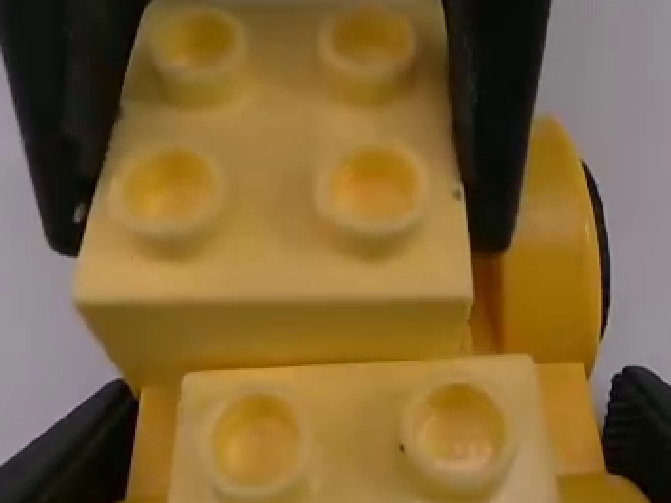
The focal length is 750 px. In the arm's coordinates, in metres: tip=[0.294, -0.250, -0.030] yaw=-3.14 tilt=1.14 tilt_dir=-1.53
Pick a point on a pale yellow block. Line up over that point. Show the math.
Pale yellow block: pixel (274, 276)
Going straight down, the gripper lands at: (379, 416)
Error right in the picture ≈ -0.006 m
Error up in the picture ≈ -0.001 m
Picture right, in the arm's axes = (cos(yaw), sin(yaw)) = (cos(-3.14), sin(-3.14)) = (-1.000, -0.002)
Picture up, in the arm's axes = (-sin(yaw), cos(yaw)) = (0.002, -1.000)
Move = error right * picture right + error up * picture up = -0.006 * (-1.000, -0.002) + (-0.001) * (0.002, -1.000) = (0.006, 0.001) m
New position = tip + move = (0.294, -0.250) + (0.006, 0.001) = (0.300, -0.249) m
Distance to move = sqrt(0.006^2 + 0.001^2) = 0.006 m
Lined up to begin with (within 0.02 m)? 0.006 < 0.02, so yes
